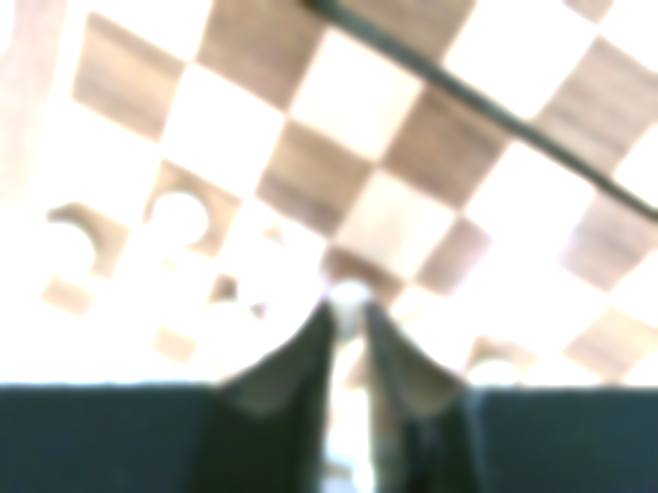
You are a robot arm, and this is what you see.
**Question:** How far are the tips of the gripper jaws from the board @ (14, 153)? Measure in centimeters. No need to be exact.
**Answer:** 12

